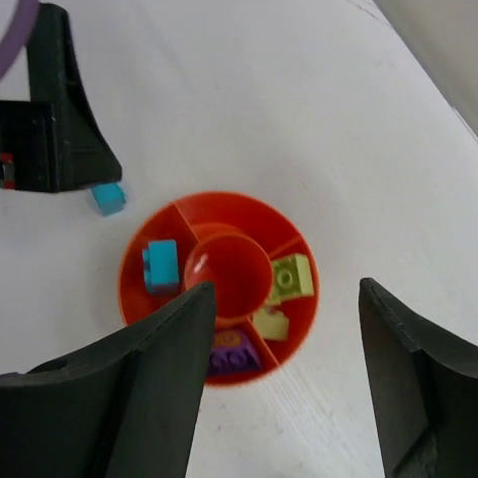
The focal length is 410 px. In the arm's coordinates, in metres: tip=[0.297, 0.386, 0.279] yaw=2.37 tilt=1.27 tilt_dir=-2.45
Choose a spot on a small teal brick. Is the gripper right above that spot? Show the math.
Small teal brick: pixel (159, 255)
Spot straight below the gripper: (207, 354)
Offset right in the picture ~ -0.049 m
Offset up in the picture ~ 0.059 m
Picture right, in the arm's axes = (cos(yaw), sin(yaw)) = (cos(2.37), sin(2.37)) = (-0.717, 0.697)
Picture up, in the arm's axes = (-sin(yaw), cos(yaw)) = (-0.697, -0.717)
Move = offset right * picture right + offset up * picture up = -0.049 * (-0.717, 0.697) + 0.059 * (-0.697, -0.717) = (-0.006, -0.076) m
Goal = tip + move = (0.297, 0.386) + (-0.006, -0.076) = (0.291, 0.310) m
Distance to move = sqrt((-0.006)**2 + (-0.076)**2) = 0.076 m
Lined up (within 0.02 m)? 0.076 >= 0.02, so no
